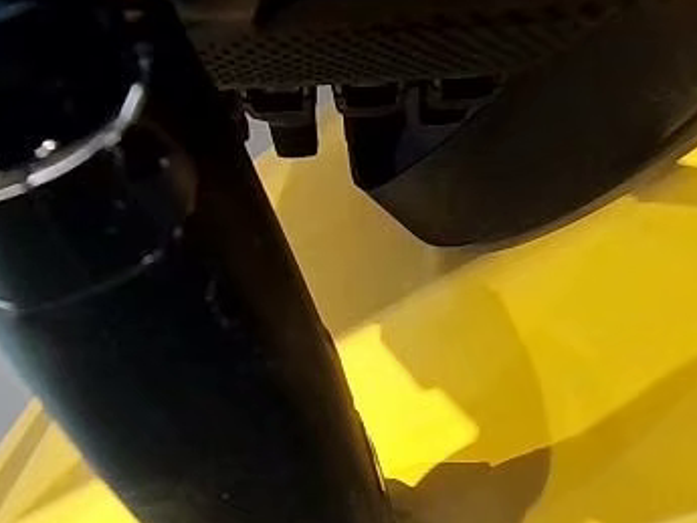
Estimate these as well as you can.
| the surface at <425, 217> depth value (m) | 0.180 |
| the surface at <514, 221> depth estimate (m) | 0.174 |
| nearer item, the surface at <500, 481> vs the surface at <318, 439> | surface at <318, 439> |
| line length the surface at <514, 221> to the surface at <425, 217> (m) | 0.025 |
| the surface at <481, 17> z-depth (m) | 0.060 |
